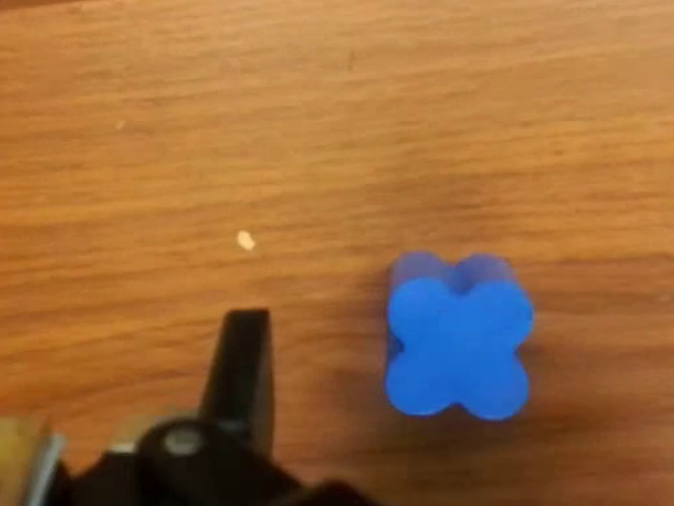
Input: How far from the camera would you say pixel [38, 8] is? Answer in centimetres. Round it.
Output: ~28 centimetres
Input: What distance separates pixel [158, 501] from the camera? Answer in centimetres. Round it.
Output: ~11 centimetres
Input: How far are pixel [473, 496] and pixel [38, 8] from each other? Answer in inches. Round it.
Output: ~8 inches
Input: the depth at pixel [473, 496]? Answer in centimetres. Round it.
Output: ~31 centimetres
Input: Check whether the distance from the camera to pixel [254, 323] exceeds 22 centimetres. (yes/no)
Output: no
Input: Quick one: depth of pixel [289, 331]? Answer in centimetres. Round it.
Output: ~29 centimetres
